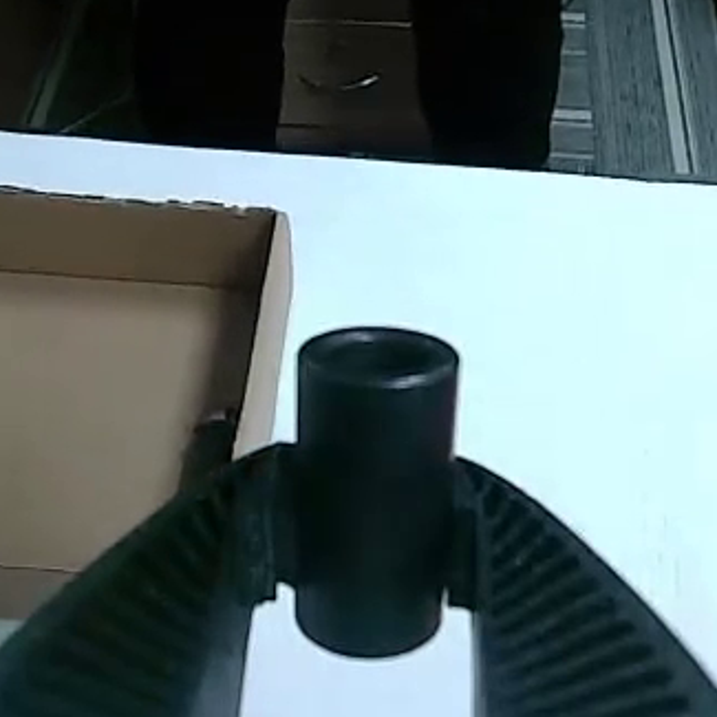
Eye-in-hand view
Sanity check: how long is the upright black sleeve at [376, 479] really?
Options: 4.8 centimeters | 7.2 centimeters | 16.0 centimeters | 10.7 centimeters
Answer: 4.8 centimeters
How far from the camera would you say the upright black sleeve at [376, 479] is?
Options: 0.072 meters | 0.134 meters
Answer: 0.134 meters
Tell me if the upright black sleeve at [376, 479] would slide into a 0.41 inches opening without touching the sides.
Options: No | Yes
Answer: No
